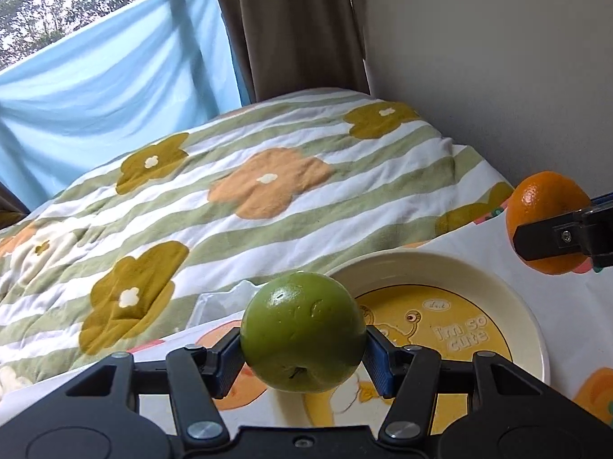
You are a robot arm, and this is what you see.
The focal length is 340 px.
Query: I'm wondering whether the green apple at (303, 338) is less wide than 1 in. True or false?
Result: False
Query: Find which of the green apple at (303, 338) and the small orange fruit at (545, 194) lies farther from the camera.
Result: small orange fruit
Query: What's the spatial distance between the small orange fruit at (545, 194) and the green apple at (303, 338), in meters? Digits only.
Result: 0.137
